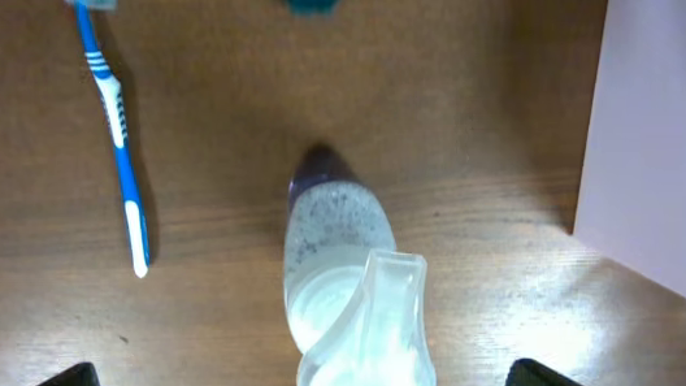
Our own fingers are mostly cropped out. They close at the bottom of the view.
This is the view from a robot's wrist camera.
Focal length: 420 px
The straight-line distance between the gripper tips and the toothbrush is 20.5 cm.
